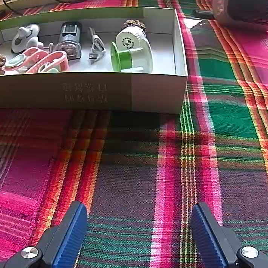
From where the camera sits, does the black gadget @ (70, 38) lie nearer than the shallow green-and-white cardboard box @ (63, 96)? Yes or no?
no
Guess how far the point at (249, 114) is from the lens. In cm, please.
17.5 cm
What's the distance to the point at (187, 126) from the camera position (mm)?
165 mm
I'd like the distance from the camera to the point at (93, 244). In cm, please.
11.2 cm
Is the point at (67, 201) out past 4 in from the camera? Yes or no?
yes
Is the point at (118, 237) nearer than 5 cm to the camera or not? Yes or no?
no
